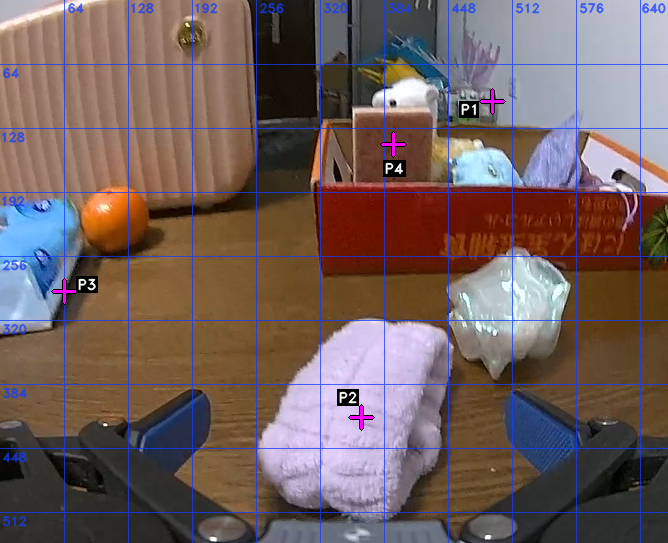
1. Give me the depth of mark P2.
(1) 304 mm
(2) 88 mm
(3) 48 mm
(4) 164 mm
4
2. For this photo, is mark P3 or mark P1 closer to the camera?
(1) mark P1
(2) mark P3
2
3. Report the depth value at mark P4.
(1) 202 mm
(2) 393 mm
2
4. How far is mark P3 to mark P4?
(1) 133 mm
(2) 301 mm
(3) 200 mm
2
